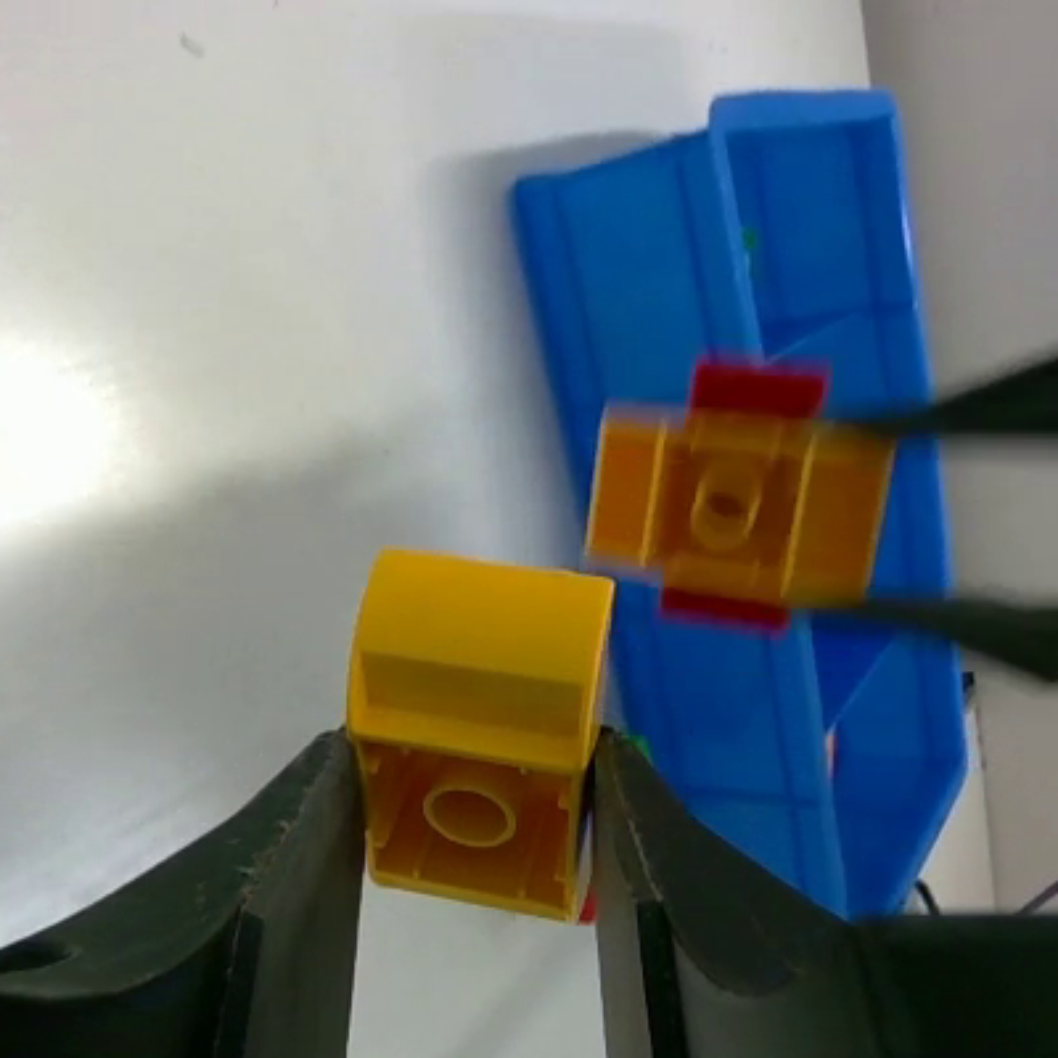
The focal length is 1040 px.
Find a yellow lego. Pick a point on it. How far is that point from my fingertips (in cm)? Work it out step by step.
Where the fingertips would meet: pixel (478, 759), depth ≈ 14.9 cm
Yellow lego: pixel (477, 657), depth ≈ 13.1 cm
Ahead = object depth - fingertip depth = 13.1 - 14.9 = -1.8 cm
Right of the fingertips ≈ 0.1 cm
Down from the fingertips ≈ -1.5 cm
Straight-line distance = sqrt(ahead^2 + right^2 + down^2) = sqrt((-1.8)^2 + 0.1^2 + (-1.5)^2) = 2.3 cm
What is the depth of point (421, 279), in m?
0.337
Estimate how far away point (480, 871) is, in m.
0.152
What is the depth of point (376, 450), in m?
0.321
